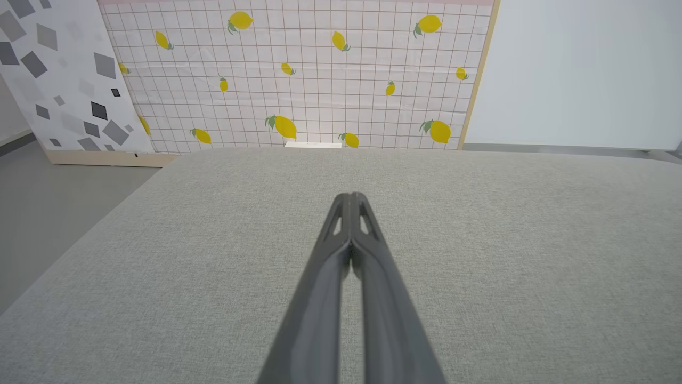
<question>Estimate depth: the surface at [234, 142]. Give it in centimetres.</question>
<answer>100.1 centimetres.</answer>
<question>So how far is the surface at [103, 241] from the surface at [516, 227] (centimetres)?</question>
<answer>49.5 centimetres.</answer>
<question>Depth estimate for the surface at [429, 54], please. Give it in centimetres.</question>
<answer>83.5 centimetres.</answer>
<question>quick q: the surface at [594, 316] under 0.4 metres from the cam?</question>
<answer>Yes.</answer>
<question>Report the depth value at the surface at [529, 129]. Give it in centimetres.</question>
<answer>112.7 centimetres.</answer>
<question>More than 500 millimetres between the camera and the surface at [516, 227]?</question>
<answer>No.</answer>
